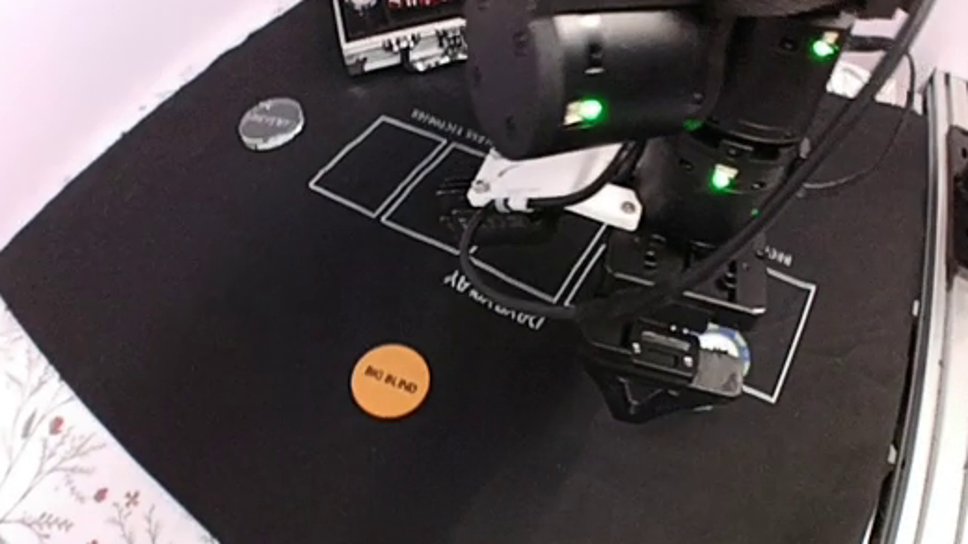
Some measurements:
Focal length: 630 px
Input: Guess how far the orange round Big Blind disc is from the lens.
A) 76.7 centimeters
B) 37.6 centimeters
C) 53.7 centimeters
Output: B
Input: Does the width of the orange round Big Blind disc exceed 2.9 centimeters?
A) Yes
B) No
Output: A
